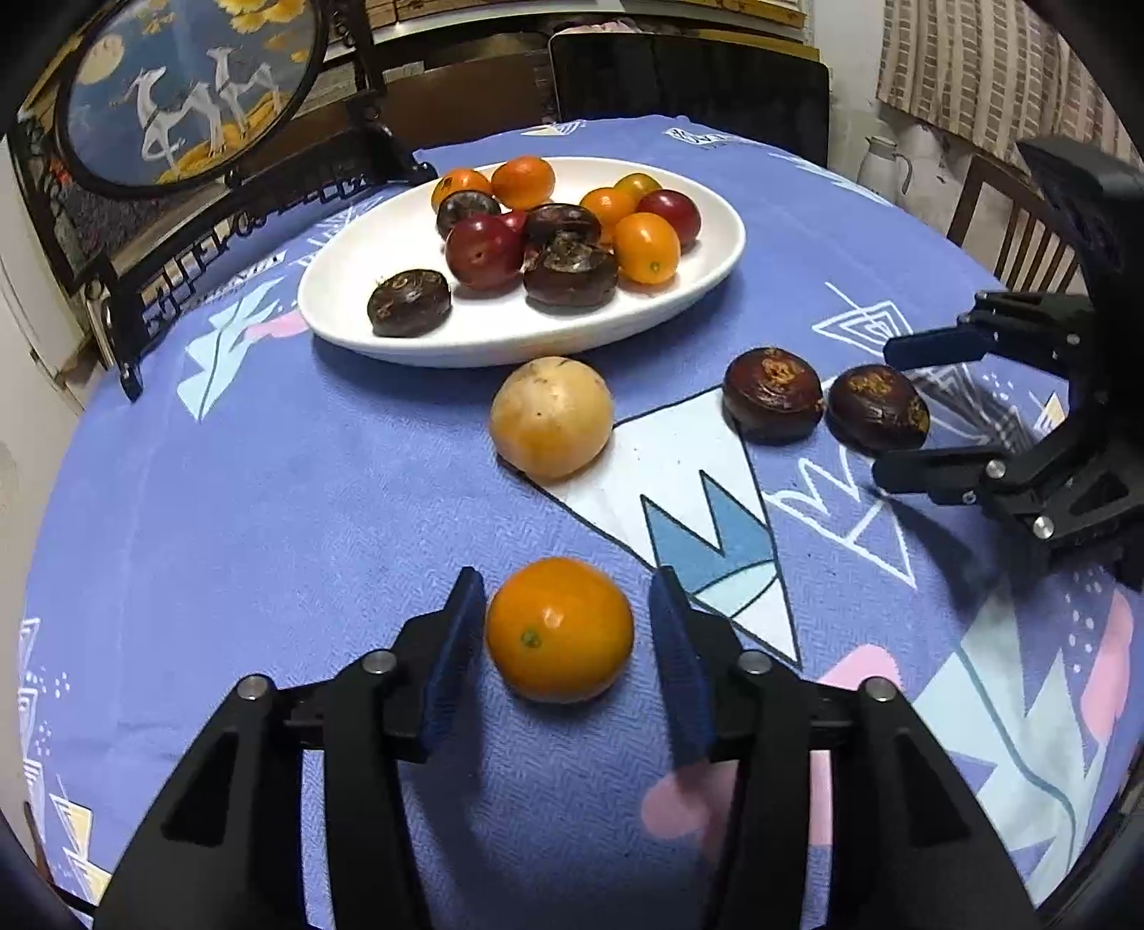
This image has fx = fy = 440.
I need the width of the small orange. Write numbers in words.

Three centimetres

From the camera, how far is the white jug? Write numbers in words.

Seventy-nine centimetres

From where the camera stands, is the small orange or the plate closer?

The small orange

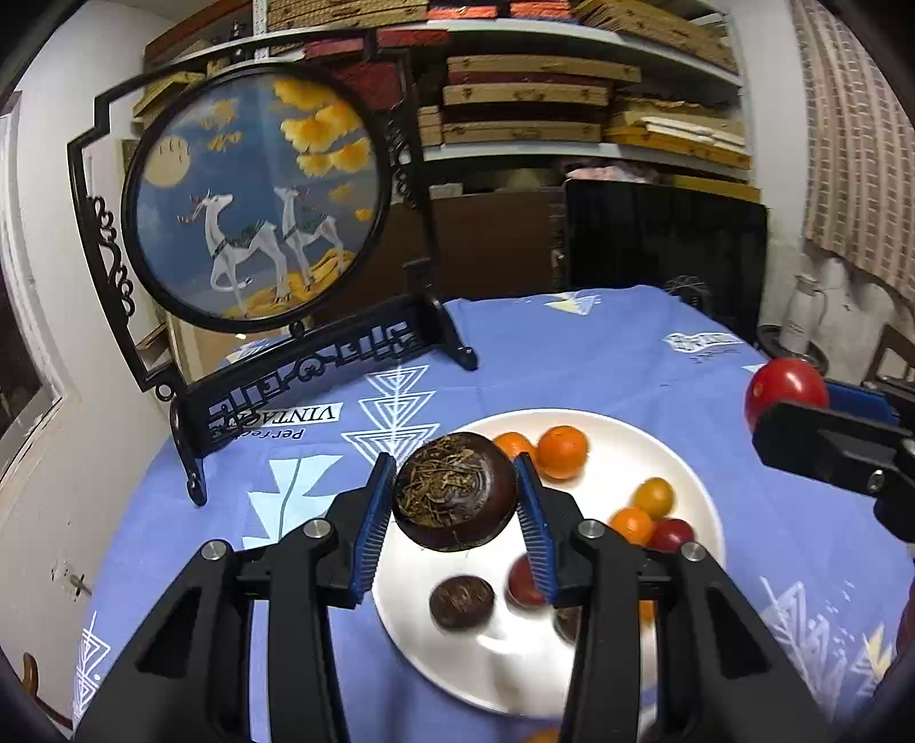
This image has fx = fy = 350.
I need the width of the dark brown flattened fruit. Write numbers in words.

Four centimetres

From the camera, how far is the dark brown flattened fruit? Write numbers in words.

Ten centimetres

